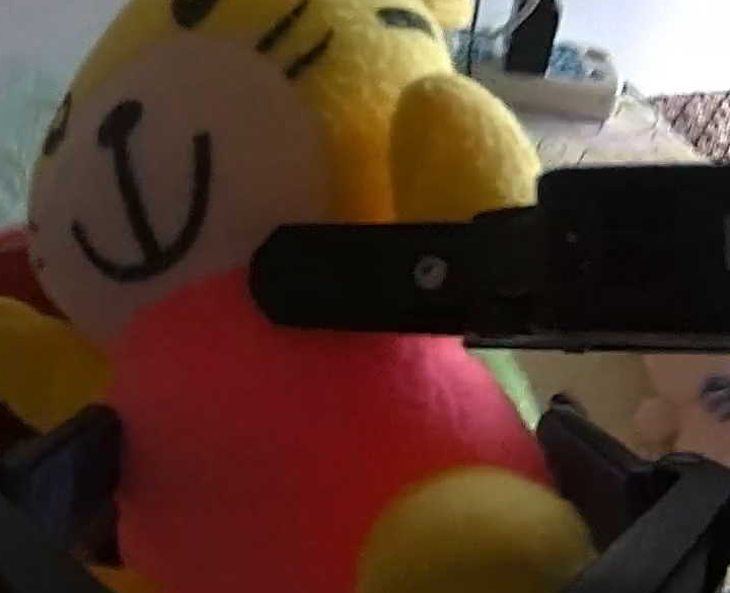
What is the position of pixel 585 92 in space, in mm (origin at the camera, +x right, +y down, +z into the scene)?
(190, -172, 612)

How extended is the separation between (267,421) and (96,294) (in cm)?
4.8

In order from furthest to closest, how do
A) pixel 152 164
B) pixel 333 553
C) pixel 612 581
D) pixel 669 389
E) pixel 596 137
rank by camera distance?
pixel 596 137
pixel 669 389
pixel 152 164
pixel 333 553
pixel 612 581

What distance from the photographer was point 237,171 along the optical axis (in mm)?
127

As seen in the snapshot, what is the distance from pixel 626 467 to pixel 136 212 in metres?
0.10

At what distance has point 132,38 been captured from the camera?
137 millimetres

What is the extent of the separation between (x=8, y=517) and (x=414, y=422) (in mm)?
63

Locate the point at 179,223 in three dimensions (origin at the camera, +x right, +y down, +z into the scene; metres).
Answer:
(-0.033, -0.013, 0.131)

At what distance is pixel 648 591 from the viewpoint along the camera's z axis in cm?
7.1

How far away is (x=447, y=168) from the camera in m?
0.12

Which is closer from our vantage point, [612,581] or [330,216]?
[612,581]

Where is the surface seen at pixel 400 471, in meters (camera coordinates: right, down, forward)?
(0.006, 0.027, 0.114)

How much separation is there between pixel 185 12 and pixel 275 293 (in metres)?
0.06

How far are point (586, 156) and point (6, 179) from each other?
441 mm

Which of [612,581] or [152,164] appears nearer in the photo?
[612,581]

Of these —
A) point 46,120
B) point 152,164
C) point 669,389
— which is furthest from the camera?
point 46,120

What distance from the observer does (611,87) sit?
2.008ft

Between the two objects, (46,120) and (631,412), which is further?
(46,120)

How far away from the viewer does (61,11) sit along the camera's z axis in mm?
559

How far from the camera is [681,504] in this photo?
0.292 feet

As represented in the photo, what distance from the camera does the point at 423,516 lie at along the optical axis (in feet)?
0.36

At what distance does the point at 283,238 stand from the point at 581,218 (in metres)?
0.06

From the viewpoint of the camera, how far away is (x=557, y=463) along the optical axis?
12.6cm
